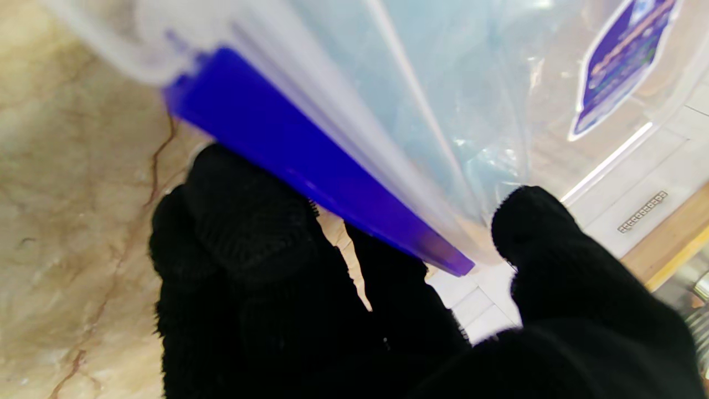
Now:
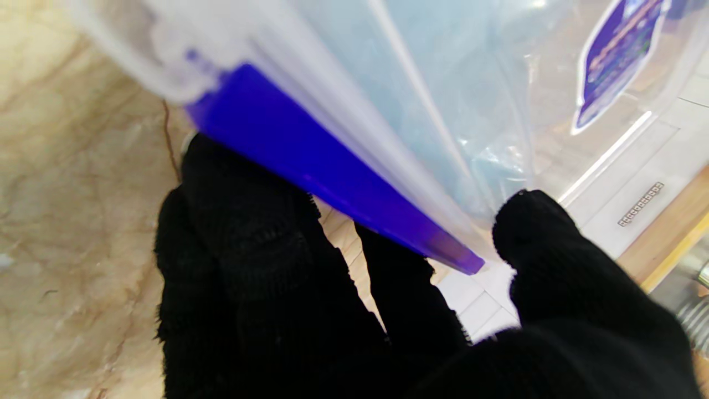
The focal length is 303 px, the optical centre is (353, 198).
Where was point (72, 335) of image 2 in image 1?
[50, 290]
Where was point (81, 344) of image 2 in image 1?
[60, 301]
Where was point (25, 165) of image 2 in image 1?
[4, 93]
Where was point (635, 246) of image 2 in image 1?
[633, 253]
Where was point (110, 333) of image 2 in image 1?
[91, 292]
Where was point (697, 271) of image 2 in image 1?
[693, 282]
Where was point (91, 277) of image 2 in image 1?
[73, 229]
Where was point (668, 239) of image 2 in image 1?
[666, 249]
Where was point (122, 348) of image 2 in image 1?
[103, 309]
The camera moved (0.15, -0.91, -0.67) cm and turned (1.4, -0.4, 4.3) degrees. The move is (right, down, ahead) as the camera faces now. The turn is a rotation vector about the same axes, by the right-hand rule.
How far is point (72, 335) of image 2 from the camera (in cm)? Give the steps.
Same point in image 1: (50, 290)
Lens distortion: small
With the camera's turn undone = (50, 290) rotated by (-1.4, 0.4, -4.3) degrees = (60, 320)
Shift in y = 320 - 335 = -15 px
Pixels from centre = 320 - 198 = 122 px
Depth = (focal length * move down - pixels from centre * move ahead) / shift = (303 * (-0.91) - 122 * (-0.67)) / (-15) = (-275.73 - (-81.74)) / (-15) = -193.99 / (-15) = 12.9 cm
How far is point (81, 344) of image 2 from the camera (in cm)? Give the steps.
Same point in image 1: (60, 301)
Lens distortion: small
With the camera's turn undone = (60, 301) rotated by (-1.4, 0.4, -4.3) degrees = (70, 330)
Shift in y = 330 - 344 = -14 px
Pixels from centre = 330 - 198 = 132 px
Depth = (focal length * move down - pixels from centre * move ahead) / shift = (303 * (-0.91) - 132 * (-0.67)) / (-14) = (-275.73 - (-88.44)) / (-14) = -187.29 / (-14) = 13.4 cm
